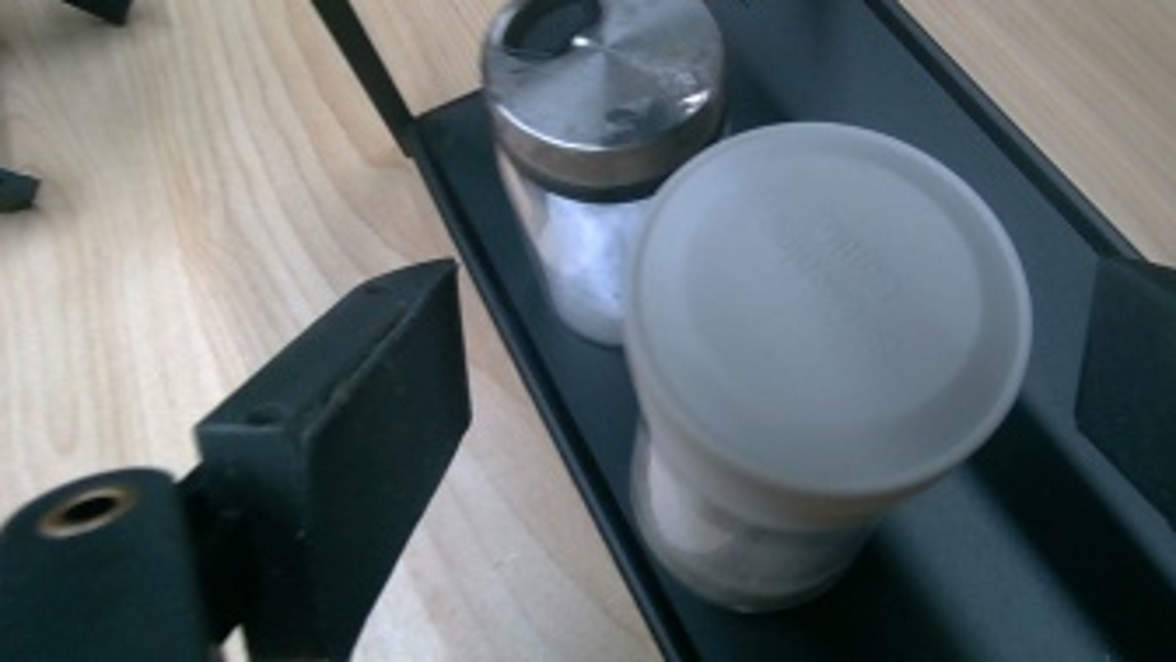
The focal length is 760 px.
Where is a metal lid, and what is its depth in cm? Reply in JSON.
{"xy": [603, 54], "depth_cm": 16.2}
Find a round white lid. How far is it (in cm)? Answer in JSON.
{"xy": [831, 295], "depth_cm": 10.2}
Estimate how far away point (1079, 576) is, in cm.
21.1
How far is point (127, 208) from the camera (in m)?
0.279
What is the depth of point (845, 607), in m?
0.207
